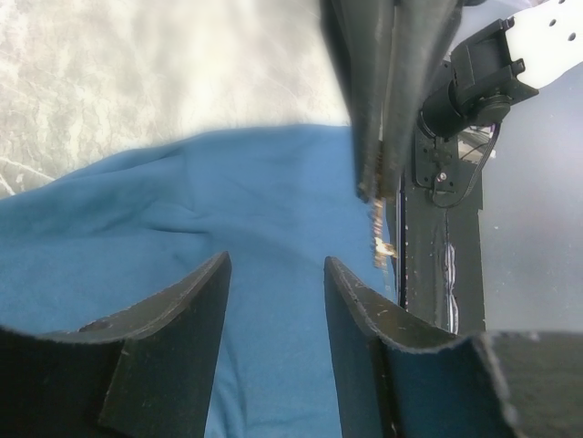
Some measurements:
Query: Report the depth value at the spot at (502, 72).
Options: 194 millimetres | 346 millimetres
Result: 346 millimetres
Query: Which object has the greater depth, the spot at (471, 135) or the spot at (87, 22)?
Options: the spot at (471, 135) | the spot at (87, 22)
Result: the spot at (471, 135)
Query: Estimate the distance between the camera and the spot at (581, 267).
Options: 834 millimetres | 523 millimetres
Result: 523 millimetres
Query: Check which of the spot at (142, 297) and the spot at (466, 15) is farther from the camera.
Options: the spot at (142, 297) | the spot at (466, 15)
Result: the spot at (466, 15)
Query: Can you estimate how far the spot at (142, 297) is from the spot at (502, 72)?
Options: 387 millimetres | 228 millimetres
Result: 387 millimetres
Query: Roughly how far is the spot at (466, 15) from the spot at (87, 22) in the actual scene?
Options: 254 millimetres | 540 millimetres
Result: 540 millimetres
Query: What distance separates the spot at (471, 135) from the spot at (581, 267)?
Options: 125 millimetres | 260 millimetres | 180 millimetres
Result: 260 millimetres
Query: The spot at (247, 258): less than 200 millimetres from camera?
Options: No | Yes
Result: No
